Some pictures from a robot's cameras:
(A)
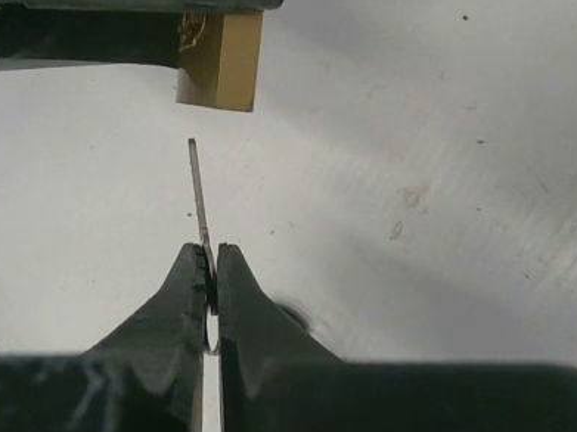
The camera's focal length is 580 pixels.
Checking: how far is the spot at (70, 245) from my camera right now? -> 0.291 m
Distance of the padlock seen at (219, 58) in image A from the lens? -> 0.129 m
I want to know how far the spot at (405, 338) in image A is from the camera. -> 0.200 m
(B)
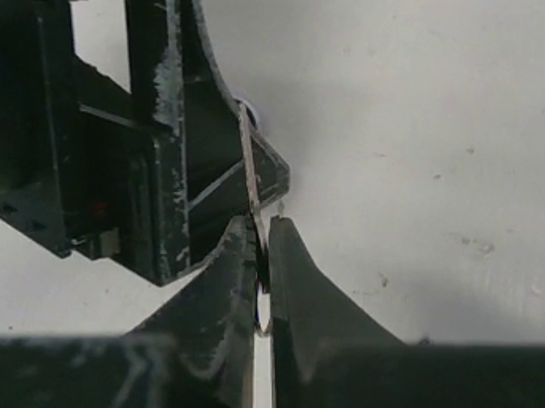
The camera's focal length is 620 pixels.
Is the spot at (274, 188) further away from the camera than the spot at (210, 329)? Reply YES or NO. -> YES
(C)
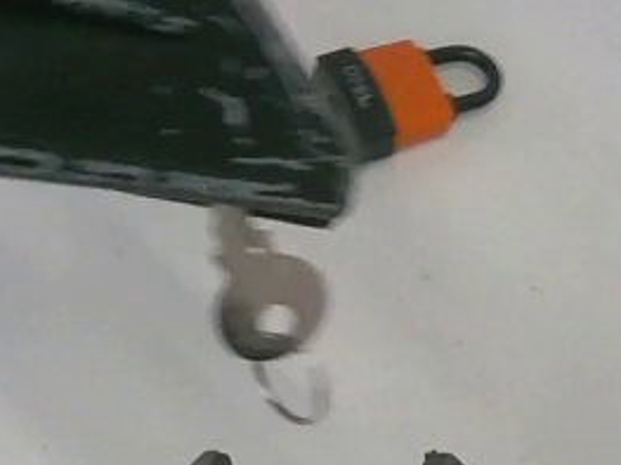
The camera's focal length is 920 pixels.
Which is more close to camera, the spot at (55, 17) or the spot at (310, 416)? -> the spot at (55, 17)
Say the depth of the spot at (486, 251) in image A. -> 0.190 m
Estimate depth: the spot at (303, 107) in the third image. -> 0.145 m
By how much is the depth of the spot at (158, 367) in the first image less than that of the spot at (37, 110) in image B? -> 0.106 m
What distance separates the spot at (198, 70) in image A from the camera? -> 0.144 m
